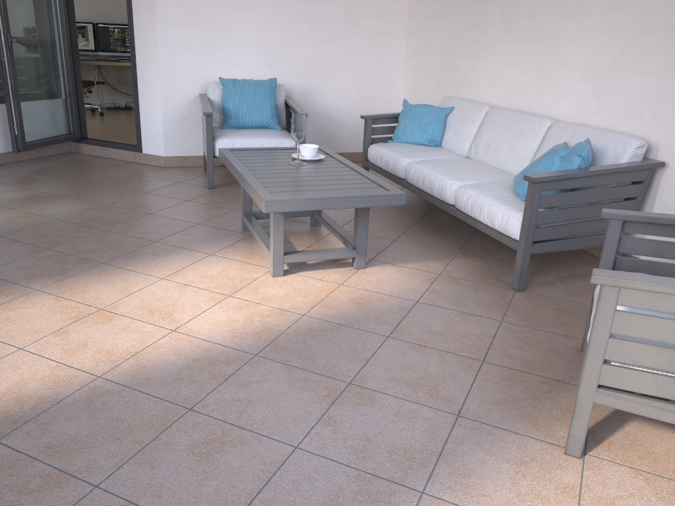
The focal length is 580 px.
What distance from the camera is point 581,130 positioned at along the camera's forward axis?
3293 mm

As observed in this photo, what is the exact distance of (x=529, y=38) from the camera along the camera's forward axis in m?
3.94

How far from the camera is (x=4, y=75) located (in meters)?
4.67

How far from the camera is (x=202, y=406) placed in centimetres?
195

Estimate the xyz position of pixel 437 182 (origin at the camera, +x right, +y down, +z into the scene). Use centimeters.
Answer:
(62, -44, 364)

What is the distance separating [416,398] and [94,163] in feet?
13.9

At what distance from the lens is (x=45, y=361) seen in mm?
2164

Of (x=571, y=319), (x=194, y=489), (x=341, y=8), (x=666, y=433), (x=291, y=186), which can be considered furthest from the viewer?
(x=341, y=8)

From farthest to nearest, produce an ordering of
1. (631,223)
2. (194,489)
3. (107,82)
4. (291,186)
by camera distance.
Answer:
(107,82), (291,186), (631,223), (194,489)

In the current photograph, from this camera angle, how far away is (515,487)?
5.46 ft

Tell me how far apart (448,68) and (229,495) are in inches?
165

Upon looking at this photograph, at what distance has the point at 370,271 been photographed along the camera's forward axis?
3143 mm

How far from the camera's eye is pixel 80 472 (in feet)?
5.38

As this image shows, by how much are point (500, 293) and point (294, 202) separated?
114cm

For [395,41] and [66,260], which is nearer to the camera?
[66,260]

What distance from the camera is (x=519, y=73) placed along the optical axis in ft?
13.3

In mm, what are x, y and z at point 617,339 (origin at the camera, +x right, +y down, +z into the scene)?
(783, 243, 1636)

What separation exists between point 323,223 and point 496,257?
1.05m

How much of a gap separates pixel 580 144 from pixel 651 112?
460mm

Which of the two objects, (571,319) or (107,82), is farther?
(107,82)

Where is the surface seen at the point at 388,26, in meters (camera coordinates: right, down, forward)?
(0.48, -2.12, 5.47)

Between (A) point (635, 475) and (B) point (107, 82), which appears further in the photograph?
(B) point (107, 82)

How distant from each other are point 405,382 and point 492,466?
48 centimetres
